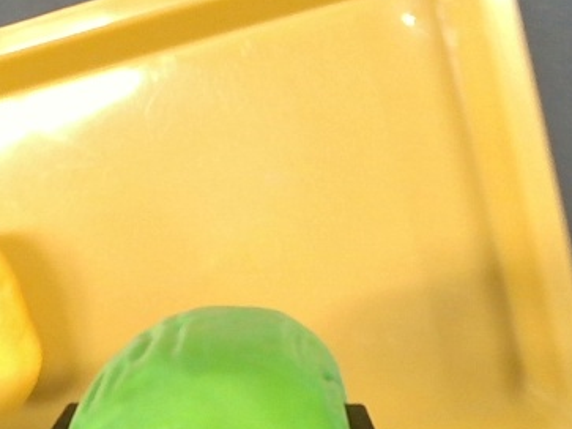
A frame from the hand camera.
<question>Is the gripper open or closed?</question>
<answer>The gripper is open, with its dark fingertips apart on either side of an object.</answer>
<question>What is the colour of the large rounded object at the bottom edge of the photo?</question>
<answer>Bright green</answer>
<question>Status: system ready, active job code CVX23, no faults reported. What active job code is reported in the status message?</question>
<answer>The active job code reported is CVX23.</answer>
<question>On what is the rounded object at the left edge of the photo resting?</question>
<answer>On the tray</answer>
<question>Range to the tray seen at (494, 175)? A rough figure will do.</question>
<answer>Approximately 29 centimeters</answer>
